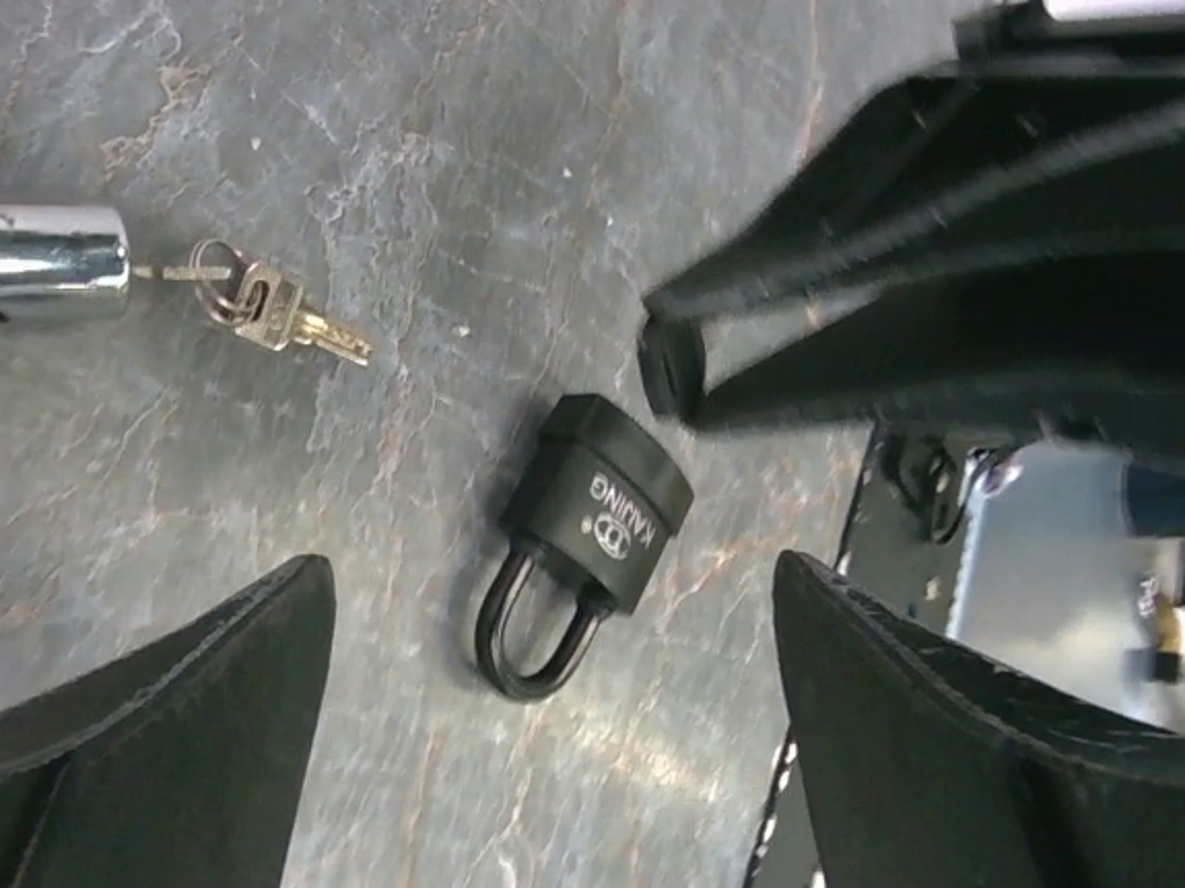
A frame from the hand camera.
Query: Starting at the key located at 287,322 in the picture, which direction, right or left, leads horizontally to the black padlock? Format: JSON
Result: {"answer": "right"}
Query: If the picture were rotated 90 degrees clockwise, would the black padlock appear above or below the key located at 287,322? Format: JSON
Result: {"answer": "below"}
Query: If you cropped rows off the top of the photo one at a time, which of the black padlock or the key located at 287,322 would disappear first? Format: JSON
Result: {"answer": "the key"}
